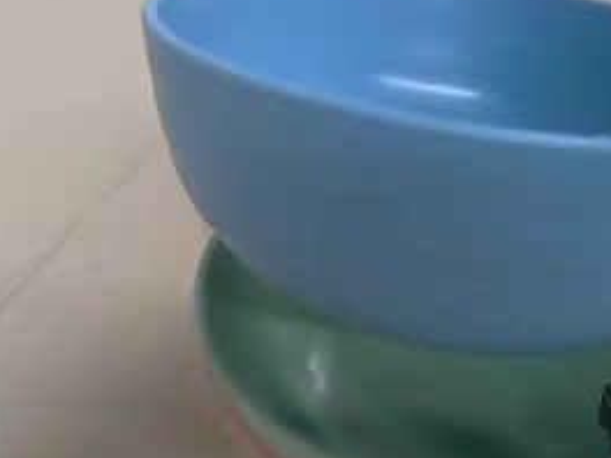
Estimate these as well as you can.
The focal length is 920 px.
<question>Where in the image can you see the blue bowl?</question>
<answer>(468, 172)</answer>
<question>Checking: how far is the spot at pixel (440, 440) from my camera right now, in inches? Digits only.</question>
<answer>9</answer>
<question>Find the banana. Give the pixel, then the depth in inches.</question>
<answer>Not in frame</answer>
